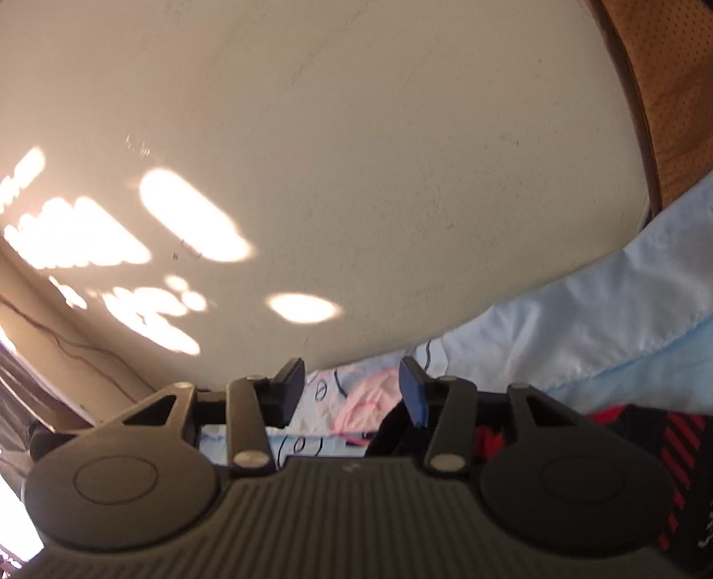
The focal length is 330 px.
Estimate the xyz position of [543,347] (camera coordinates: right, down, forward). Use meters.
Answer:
(0.103, 0.031, 0.160)

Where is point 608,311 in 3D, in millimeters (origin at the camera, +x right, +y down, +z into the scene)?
(127, 10, 132)

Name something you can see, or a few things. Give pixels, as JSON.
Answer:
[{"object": "cream wall", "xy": [356, 156]}]

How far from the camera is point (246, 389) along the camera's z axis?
8.5cm

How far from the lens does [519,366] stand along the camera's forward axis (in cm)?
16.8

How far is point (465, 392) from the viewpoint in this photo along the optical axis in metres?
0.086

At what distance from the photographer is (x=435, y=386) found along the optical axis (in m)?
0.095

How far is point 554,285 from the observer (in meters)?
0.164

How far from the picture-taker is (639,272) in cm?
12.2

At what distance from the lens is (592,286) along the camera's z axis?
5.70 inches

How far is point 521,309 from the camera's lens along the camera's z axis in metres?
0.178
